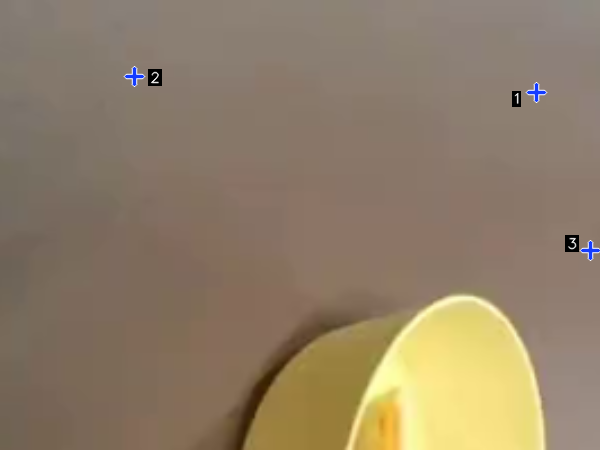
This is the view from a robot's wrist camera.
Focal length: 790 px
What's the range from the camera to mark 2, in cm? 19.6 cm.
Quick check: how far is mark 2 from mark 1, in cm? 23.6 cm.
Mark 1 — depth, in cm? 37.5 cm.
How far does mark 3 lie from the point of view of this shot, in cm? 42.5 cm.
